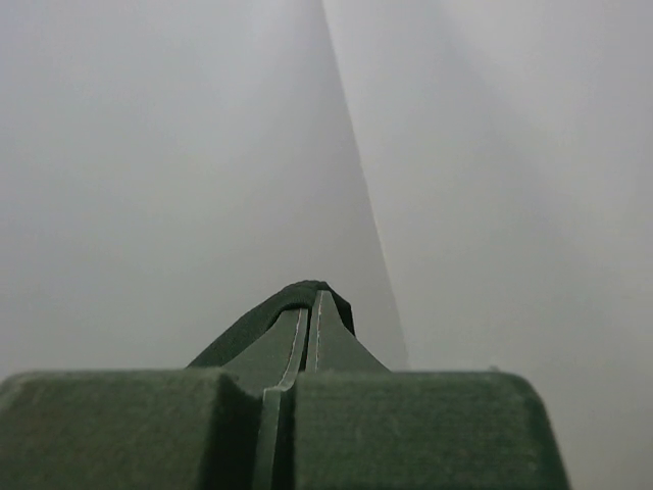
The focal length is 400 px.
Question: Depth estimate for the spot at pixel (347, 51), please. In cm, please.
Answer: Around 67.4 centimeters.

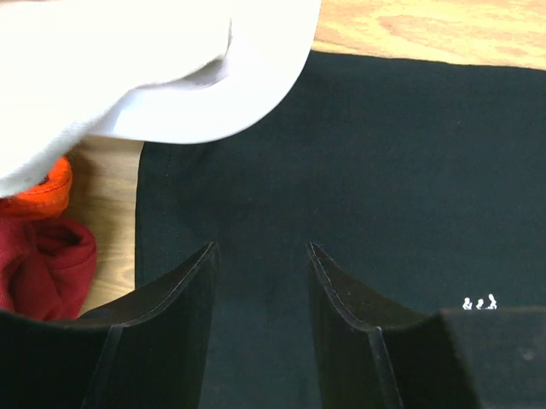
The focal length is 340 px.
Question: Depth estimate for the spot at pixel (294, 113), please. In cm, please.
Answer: Around 19.7 centimeters.

